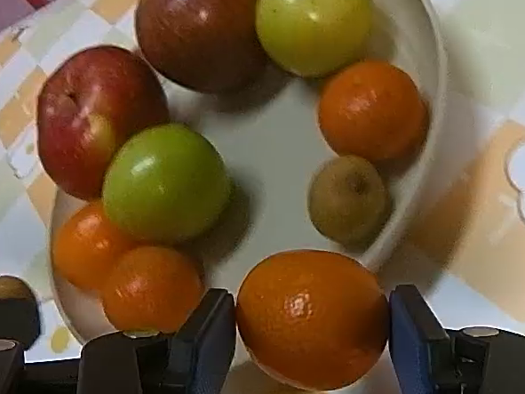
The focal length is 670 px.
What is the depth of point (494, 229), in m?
0.21
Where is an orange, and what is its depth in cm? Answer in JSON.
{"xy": [314, 323], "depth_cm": 13.1}
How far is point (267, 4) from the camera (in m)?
0.26
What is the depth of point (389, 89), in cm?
22.3
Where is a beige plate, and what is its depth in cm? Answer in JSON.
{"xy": [265, 133], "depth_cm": 28.0}
